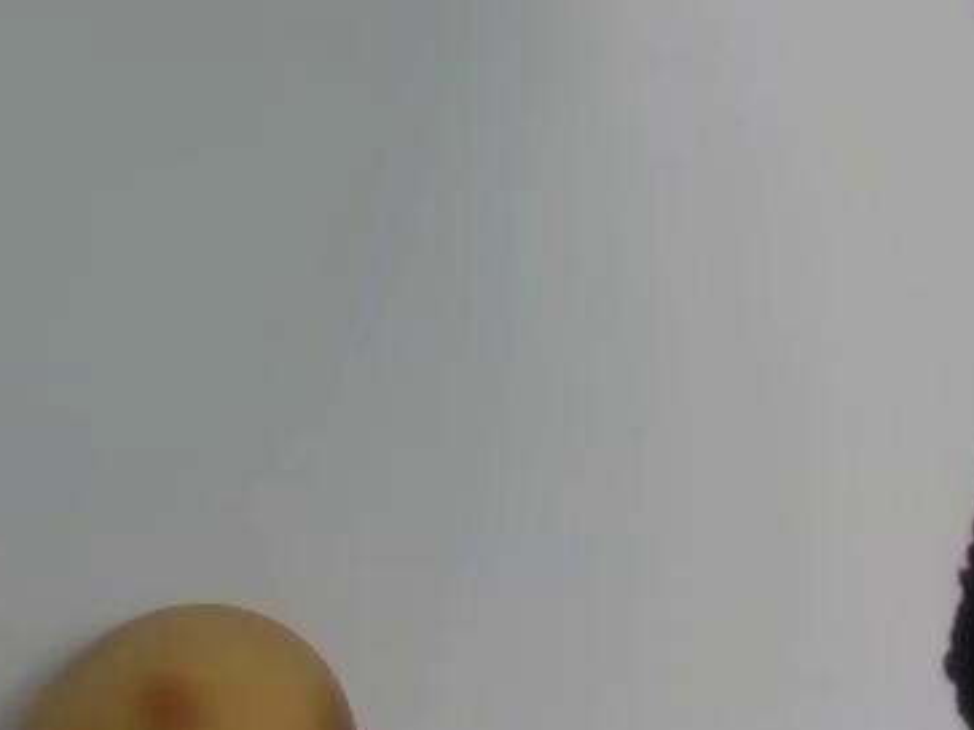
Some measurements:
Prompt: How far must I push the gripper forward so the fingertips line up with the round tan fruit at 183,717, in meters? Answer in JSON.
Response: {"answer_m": 0.146}

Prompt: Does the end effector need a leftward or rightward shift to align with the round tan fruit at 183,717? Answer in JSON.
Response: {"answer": "left"}

